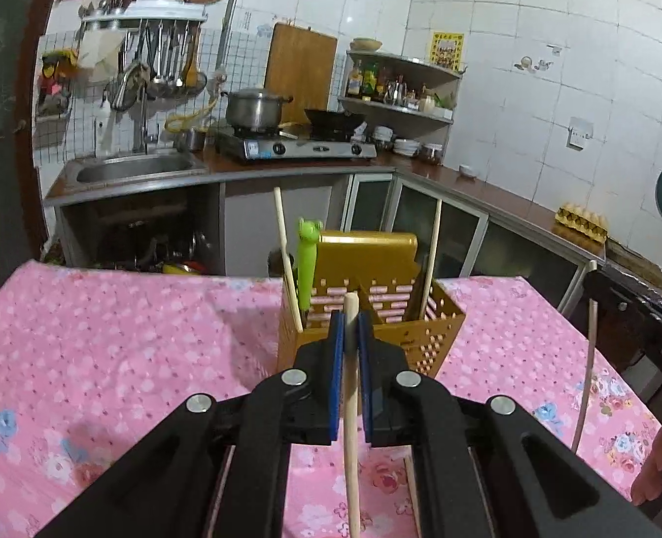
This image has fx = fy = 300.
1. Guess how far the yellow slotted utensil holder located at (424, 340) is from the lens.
Approximately 25.0 centimetres.
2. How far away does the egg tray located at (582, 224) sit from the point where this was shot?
Approximately 104.0 centimetres.
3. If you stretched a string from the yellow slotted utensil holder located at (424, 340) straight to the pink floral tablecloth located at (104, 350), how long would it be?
Approximately 35.2 centimetres.
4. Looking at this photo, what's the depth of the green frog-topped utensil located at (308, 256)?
Approximately 25.0 centimetres.
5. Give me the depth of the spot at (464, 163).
Approximately 172.6 centimetres.
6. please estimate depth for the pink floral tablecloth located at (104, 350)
Approximately 27.8 centimetres.
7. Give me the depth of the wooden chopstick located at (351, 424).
Approximately 11.5 centimetres.
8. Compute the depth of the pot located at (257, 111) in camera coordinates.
Approximately 108.2 centimetres.
